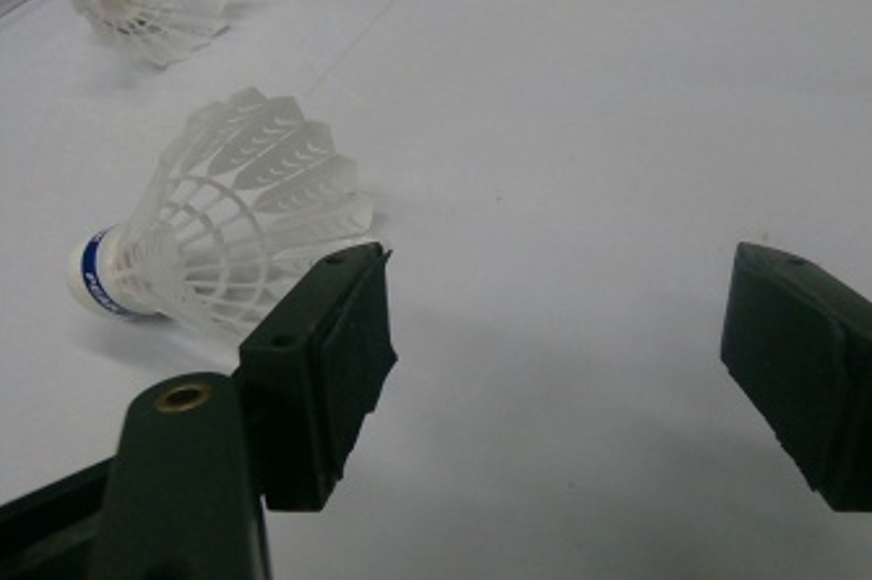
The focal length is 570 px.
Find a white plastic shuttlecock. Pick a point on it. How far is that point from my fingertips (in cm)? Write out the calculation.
Where the fingertips would meet: at (555, 311), depth: about 11.2 cm
White plastic shuttlecock: at (253, 206), depth: about 15.0 cm
Forward = object depth - fingertip depth = 15.0 - 11.2 = 3.8 cm
Right of the fingertips: about -7.7 cm
Down from the fingertips: about -2.5 cm
Distance = sqrt(forward^2 + right^2 + down^2) = sqrt(3.8^2 + (-7.7)^2 + (-2.5)^2) = 8.9 cm
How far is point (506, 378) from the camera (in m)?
0.133
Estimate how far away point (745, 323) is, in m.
0.093
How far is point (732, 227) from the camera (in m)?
0.150
